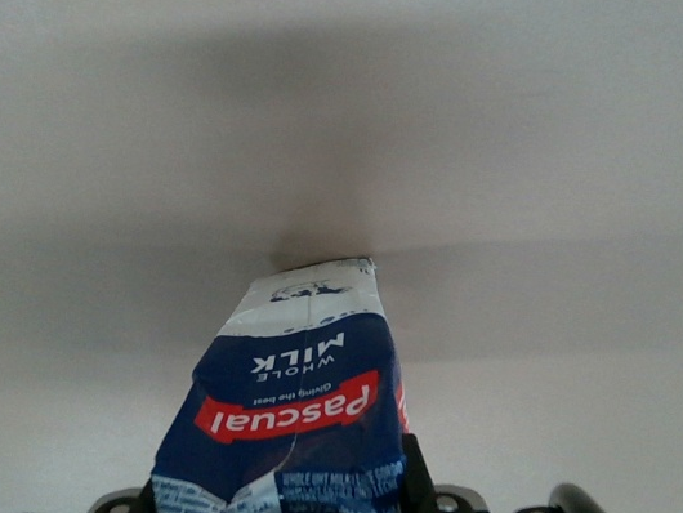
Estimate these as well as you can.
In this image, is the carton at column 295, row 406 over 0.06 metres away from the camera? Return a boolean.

True

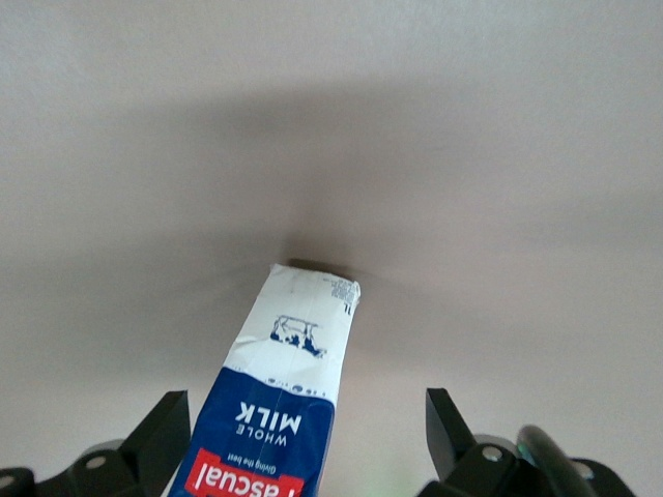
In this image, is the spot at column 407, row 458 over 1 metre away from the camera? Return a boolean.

False

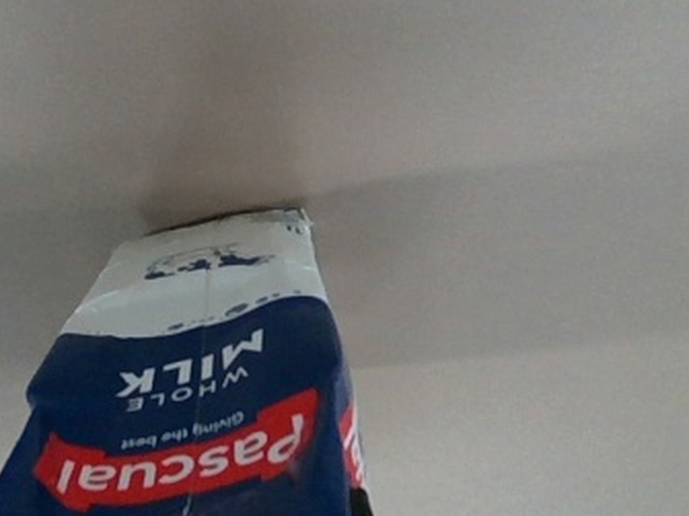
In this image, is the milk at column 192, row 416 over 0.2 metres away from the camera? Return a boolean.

False

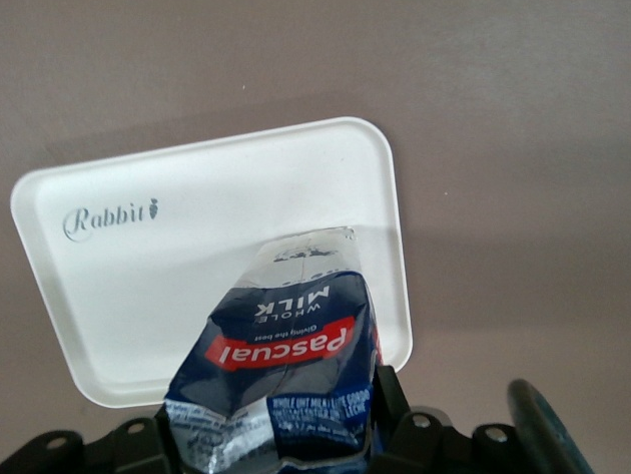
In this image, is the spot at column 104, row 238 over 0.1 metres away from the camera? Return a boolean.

True

